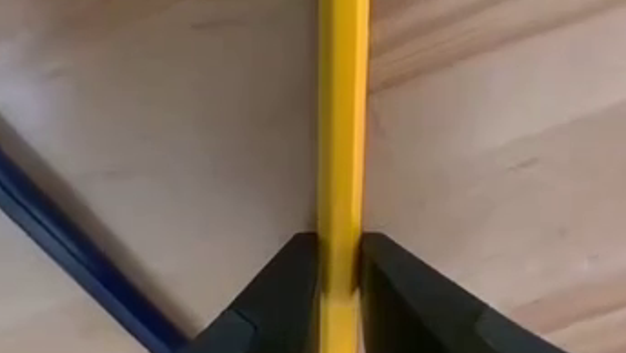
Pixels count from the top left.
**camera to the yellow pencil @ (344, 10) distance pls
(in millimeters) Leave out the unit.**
88

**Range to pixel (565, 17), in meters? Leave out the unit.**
0.09

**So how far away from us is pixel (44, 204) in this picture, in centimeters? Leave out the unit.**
11

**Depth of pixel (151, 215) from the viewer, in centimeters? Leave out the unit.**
11

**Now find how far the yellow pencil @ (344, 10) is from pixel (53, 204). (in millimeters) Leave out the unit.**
64

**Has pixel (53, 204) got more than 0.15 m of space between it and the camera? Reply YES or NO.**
NO.

